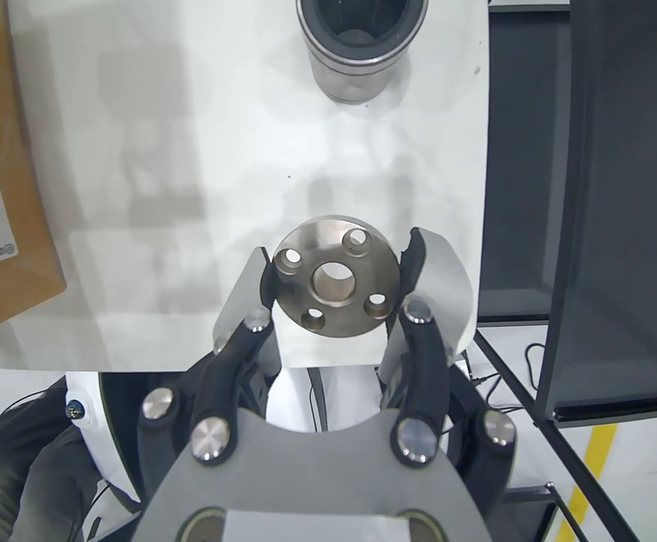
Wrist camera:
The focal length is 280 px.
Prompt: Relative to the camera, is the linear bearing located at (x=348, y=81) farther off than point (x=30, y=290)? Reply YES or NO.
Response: NO.

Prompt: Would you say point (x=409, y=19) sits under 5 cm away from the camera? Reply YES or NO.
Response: NO.

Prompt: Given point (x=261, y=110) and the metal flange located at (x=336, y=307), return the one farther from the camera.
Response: Point (x=261, y=110).

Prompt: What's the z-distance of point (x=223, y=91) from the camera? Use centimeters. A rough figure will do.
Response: Around 17 cm.

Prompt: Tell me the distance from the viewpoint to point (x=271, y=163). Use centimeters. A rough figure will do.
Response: Around 18 cm.

